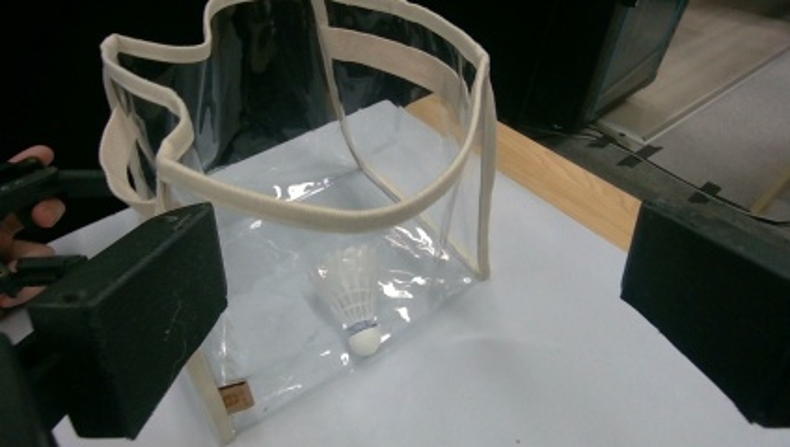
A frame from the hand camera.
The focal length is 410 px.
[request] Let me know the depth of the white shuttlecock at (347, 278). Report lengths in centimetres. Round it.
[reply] Around 37cm
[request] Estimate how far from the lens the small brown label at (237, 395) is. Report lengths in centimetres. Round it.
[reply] Around 26cm
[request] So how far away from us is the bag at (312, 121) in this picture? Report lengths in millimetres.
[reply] Around 517mm
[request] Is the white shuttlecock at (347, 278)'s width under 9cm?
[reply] Yes
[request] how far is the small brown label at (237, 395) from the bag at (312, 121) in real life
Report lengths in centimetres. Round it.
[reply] Around 35cm
